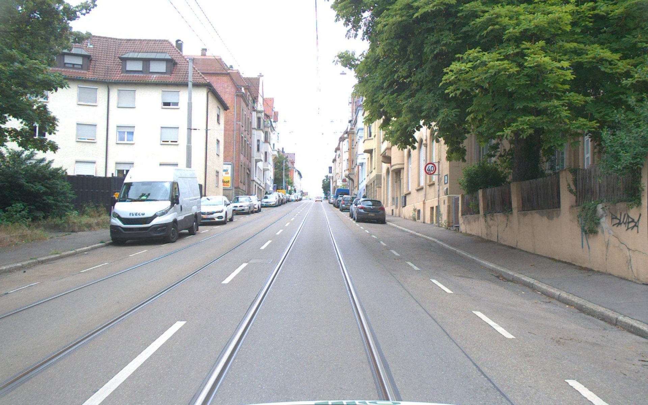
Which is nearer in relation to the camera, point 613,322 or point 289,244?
point 613,322

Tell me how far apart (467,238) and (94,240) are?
1262 cm

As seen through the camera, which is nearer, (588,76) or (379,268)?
(379,268)

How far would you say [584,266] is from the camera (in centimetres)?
1192

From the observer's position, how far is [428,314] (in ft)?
24.3

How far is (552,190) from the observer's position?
1383cm

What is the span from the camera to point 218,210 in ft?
93.2

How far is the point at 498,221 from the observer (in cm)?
1762

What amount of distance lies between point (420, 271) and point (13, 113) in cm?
1118

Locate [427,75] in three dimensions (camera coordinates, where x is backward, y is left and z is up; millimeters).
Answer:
(-14094, -2532, 3061)

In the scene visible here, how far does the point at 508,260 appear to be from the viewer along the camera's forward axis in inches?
538

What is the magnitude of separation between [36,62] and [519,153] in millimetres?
14306

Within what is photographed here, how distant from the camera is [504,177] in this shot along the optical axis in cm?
1985

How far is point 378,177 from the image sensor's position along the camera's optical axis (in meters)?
54.3

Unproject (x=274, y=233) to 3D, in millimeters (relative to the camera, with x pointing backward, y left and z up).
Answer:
(-22705, 2296, -1346)

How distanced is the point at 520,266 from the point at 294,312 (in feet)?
23.6

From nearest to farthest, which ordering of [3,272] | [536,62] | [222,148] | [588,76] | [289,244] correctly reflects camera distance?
[536,62] → [3,272] → [588,76] → [289,244] → [222,148]

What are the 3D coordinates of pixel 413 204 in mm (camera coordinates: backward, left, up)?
(-33165, -5146, -312)

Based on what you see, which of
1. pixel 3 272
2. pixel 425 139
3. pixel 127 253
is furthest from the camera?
pixel 425 139

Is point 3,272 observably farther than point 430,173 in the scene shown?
No

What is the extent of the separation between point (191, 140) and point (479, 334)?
3358cm

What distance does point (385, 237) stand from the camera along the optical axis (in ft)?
68.1

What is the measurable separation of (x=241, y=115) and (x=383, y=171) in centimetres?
2298
